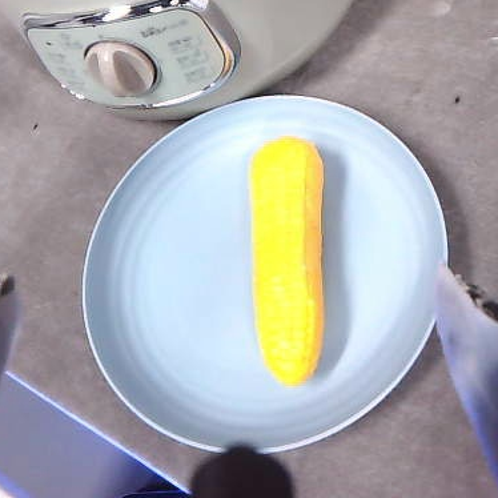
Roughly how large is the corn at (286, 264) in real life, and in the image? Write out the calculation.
True span ≈ 12.8 cm
Opposite edges: (286, 137), (286, 384)
Span in pixels = 384 − 137 = 247 px
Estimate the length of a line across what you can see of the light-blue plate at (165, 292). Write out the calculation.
True span ≈ 19.6 cm
Opposite edges: (228, 444), (298, 98)
Span in pixels = √((298 − 228)² + (444 − 98)²) = 353 px
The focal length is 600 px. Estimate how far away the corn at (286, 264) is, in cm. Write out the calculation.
Depth = focal length × true span / span in pixels = 600 × 12.8 / 247 = 31.1 cm
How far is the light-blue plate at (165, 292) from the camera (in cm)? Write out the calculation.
Depth = focal length × true span / span in pixels = 600 × 19.6 / 353 = 33.3 cm
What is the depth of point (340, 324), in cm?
30.8
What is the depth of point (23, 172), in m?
0.438
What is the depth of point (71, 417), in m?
0.335
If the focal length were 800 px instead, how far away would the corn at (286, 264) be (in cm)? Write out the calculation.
Depth = focal length × true span / span in pixels = 800 × 12.8 / 247 = 41.5 cm
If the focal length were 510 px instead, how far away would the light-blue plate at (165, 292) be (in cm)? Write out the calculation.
Depth = focal length × true span / span in pixels = 510 × 19.6 / 353 = 28.3 cm
